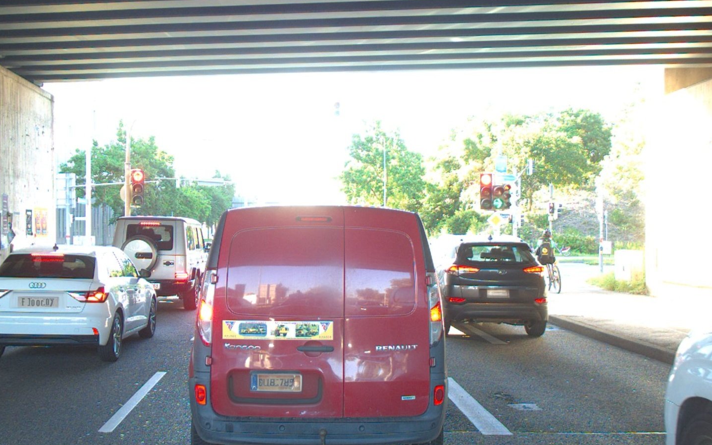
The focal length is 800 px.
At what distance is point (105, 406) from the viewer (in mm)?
7370

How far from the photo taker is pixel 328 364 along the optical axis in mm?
5038

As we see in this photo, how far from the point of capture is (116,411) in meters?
7.15

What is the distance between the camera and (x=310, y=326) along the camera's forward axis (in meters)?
5.04

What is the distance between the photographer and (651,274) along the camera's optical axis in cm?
2015

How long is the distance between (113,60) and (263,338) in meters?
13.7

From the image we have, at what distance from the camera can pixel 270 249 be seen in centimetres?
513

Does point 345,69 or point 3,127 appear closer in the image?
point 3,127

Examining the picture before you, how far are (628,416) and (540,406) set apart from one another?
797mm

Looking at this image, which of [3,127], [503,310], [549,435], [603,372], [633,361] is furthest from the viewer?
[3,127]

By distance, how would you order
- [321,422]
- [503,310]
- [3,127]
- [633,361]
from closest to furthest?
[321,422] → [633,361] → [503,310] → [3,127]

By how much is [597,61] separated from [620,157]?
3708cm

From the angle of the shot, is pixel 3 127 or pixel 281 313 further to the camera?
pixel 3 127

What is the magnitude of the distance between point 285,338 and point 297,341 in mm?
78

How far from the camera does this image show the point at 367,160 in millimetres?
72817

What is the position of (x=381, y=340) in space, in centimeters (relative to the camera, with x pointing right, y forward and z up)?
(16, 508, -72)

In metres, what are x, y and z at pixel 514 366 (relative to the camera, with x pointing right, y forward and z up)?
(2.03, 10.25, -1.75)

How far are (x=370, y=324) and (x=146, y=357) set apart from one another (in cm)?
619

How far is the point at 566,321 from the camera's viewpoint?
1523cm

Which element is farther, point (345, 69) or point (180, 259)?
point (345, 69)

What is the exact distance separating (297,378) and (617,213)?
66.9 m

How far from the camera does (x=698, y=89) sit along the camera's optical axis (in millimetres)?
17857

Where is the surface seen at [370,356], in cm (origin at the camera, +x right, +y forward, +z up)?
(9, 507, -81)
